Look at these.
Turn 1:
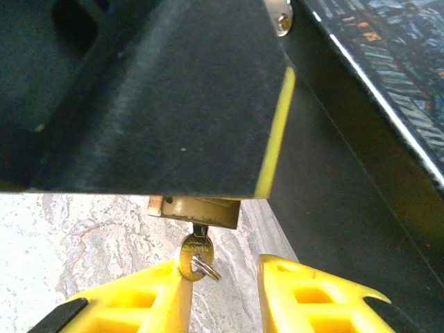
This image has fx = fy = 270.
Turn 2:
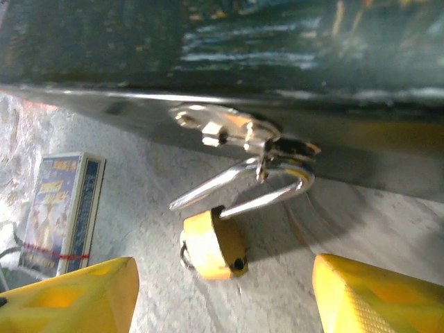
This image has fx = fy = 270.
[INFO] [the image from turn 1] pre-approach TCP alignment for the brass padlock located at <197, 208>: left by 0.8 cm, up by 3.0 cm
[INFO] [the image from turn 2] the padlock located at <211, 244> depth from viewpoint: 11.1 cm
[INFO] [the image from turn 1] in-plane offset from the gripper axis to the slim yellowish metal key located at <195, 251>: left by 0.9 cm, up by 1.5 cm
